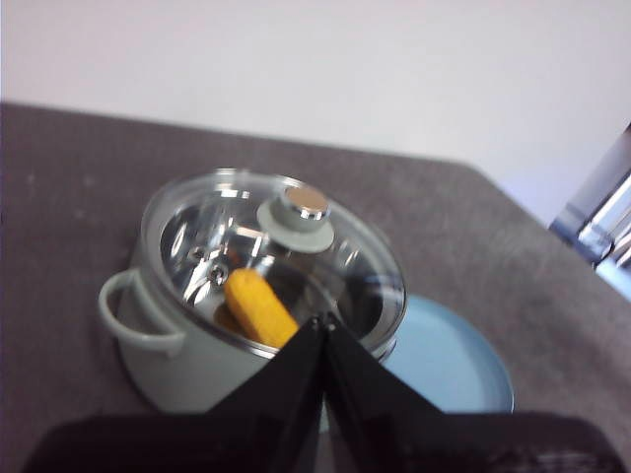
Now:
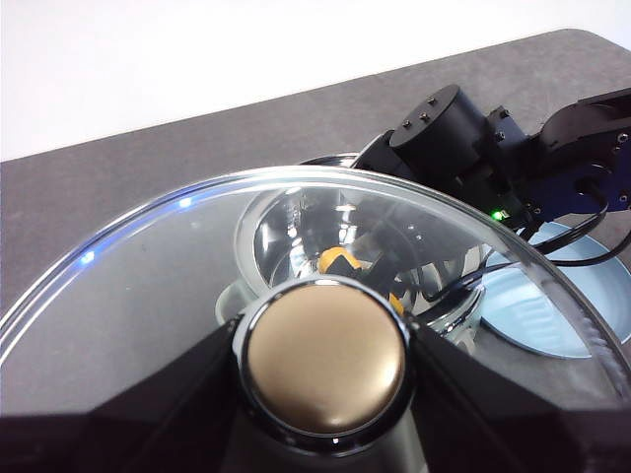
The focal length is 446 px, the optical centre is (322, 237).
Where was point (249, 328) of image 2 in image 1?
moved
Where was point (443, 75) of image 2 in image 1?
[362, 162]
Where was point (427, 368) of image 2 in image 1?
on the gripper
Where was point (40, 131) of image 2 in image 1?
out of view
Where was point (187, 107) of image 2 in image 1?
[103, 102]
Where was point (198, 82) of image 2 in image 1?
[125, 81]
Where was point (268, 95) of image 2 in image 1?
[195, 121]
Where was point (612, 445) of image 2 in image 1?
on the gripper
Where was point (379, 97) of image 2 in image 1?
[303, 160]
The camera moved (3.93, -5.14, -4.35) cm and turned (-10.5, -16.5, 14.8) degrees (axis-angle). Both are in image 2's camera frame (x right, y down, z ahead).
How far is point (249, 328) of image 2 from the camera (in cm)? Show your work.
Match in image 1: it moved, so can't triangulate
Depth by eye ≈ 10.4 cm
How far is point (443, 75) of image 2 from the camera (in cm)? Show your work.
Match in image 1: (362, 162)
Lens distortion: small
Without the rotation = (362, 162) rotated by (10.5, 16.5, -14.8) degrees = (468, 40)
Parallax in y = 40 − 75 = -35 px
Pixels from centre = 40 − 237 = -197 px
Depth = (focal length × move down − pixels from centre × move ahead) / parallax = (446 × (-5.14) − (-197) × (-4.35)) / (-35) = (-2292.44 − 856.95) / (-35) = -3149.39 / (-35) = 90.0 cm
